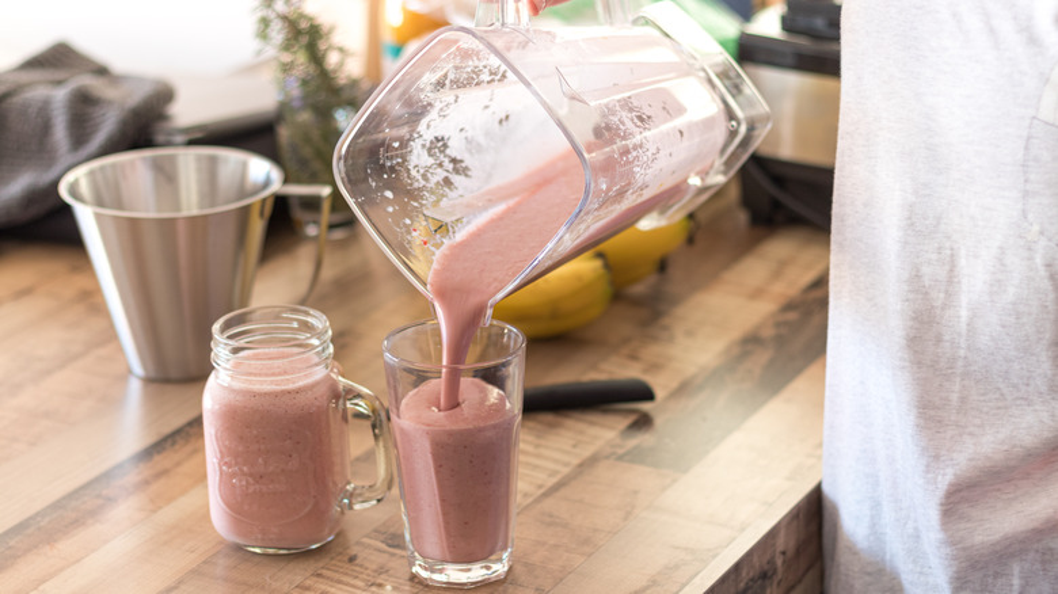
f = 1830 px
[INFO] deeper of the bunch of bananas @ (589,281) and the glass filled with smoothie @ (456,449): bunch of bananas
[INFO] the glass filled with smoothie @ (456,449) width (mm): 66
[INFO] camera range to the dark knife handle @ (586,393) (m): 1.24
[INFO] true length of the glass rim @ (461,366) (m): 0.08
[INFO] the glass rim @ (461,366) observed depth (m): 0.99
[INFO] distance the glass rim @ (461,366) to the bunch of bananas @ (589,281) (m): 0.35
